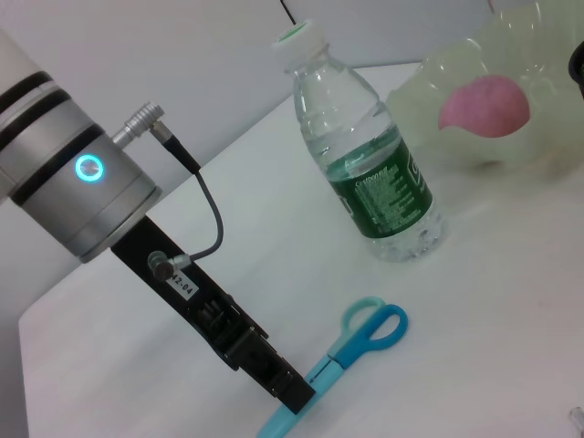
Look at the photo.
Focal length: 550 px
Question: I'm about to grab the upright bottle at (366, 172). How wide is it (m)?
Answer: ~0.059 meters.

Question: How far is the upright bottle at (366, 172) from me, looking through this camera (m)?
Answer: ~0.365 meters.

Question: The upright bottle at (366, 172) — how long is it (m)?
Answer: ~0.181 meters.

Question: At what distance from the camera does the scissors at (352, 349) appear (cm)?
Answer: ~35.5 centimeters.

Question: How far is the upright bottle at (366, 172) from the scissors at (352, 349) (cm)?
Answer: ~11.5 centimeters.

